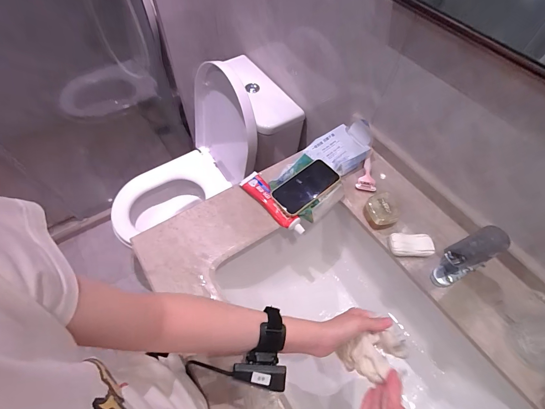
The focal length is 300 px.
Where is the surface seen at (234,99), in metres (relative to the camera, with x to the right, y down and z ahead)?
(-0.136, -0.375, 1.057)

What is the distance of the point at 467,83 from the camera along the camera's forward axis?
499mm

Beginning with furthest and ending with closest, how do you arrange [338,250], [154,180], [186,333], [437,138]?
[154,180] > [338,250] > [437,138] > [186,333]

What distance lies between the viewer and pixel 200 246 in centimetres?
57.7

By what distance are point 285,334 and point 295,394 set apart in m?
0.234

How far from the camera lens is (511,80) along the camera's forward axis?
0.444 meters

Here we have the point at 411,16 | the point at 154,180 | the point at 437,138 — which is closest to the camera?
the point at 411,16

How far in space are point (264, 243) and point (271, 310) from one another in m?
0.245

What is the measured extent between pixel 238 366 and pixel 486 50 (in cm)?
57.4

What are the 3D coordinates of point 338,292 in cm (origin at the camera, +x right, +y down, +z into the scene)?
(15.8, 21.2, 71.4)

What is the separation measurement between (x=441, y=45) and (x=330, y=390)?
2.170 feet

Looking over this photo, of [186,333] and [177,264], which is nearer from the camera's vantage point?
[186,333]

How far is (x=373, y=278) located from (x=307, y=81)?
2.257ft

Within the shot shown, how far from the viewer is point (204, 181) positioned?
1291 mm

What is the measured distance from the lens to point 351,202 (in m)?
0.647

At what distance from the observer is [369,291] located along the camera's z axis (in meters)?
0.702

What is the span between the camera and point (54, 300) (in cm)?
21.8

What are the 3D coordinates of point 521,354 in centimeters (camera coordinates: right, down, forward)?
(41.7, 25.2, 49.6)

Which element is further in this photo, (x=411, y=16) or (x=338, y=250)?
(x=338, y=250)

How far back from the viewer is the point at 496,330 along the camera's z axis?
509 millimetres

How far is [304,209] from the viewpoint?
59.5 centimetres

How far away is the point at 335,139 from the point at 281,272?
0.351m

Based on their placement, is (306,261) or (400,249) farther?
(306,261)
